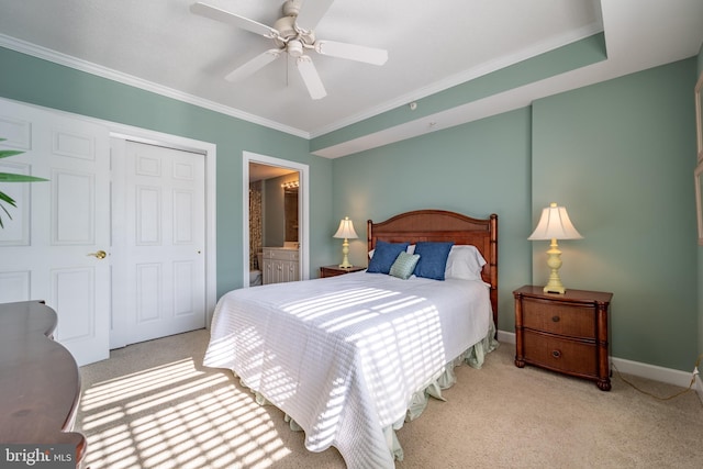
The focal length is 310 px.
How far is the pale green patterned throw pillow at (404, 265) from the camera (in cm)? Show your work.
Edges: (409, 253), (398, 278)
True span ≈ 28.1 cm
Apparent span = √((409 - 398)² + (278 - 253)²) = 27 px
Depth = focal length × true span / apparent span = 310 × 28.1 / 27 = 322.6 cm
